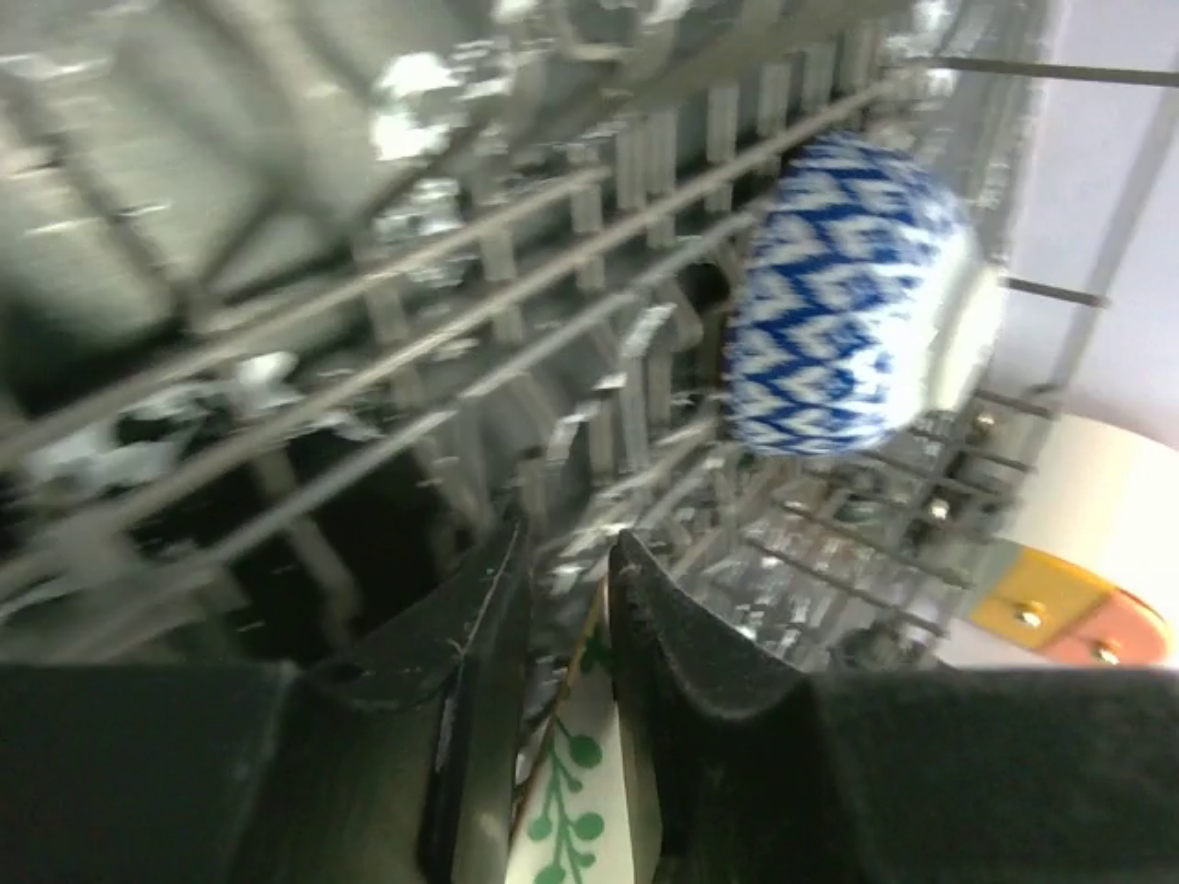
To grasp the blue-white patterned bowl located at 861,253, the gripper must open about 6cm.
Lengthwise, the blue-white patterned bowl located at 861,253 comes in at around 10cm.
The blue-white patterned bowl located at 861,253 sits 21cm from the camera.
